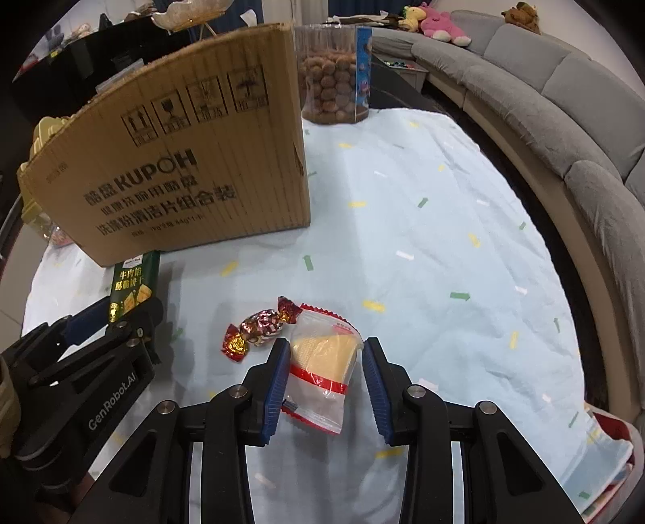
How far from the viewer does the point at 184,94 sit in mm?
82

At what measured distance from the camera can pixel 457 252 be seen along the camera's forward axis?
180 millimetres

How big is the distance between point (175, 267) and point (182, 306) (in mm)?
39

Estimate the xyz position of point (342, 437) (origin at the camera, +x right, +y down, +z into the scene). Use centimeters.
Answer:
(0.9, 9.4, 12.4)

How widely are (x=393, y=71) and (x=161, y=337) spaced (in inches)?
28.25

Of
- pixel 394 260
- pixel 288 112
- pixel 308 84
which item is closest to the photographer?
pixel 288 112

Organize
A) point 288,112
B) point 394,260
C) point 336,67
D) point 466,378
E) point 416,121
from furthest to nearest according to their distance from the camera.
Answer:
point 416,121 → point 336,67 → point 394,260 → point 466,378 → point 288,112

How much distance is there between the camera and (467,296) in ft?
0.53

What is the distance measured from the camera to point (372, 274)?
0.17m

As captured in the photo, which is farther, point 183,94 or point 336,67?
point 336,67

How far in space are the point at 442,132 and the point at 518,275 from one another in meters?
0.21

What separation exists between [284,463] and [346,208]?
19.6 cm

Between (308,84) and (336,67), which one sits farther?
(308,84)

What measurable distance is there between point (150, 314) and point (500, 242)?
0.28 metres

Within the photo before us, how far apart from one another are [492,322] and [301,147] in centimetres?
17.6

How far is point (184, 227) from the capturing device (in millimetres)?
169

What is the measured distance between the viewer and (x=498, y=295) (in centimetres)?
16.0

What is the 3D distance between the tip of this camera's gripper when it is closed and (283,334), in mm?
36

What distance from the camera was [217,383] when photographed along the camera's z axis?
0.463 feet

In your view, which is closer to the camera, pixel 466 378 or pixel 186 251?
pixel 466 378

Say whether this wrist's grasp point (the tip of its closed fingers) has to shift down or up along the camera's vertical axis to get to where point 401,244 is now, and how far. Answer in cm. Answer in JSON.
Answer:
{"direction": "up", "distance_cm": 6.2}

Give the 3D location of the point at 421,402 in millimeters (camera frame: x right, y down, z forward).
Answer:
(30, 40, 69)

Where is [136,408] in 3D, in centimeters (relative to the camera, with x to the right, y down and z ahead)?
(-14.6, 10.1, 12.8)

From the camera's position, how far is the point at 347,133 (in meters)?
0.27

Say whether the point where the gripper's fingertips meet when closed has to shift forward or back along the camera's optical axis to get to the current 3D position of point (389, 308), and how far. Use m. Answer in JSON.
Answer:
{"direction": "forward", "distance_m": 0.032}

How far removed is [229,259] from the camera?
7.34 inches

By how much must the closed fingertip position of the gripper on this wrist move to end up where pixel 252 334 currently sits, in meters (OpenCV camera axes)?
(-0.047, -0.001, 0.017)
